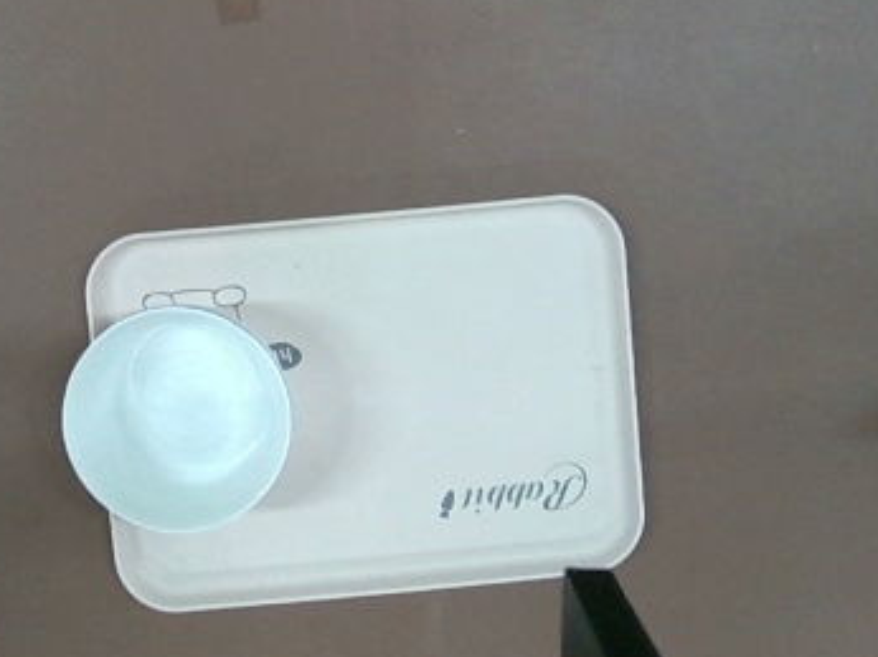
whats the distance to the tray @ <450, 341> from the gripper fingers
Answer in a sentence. The tray @ <450, 341> sits 0.409 meters from the gripper's fingertips.
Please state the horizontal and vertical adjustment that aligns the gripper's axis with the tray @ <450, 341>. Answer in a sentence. The alignment correction needed for the tray @ <450, 341> in the tool frame is 0.074 meters to the right and 0.043 meters down.
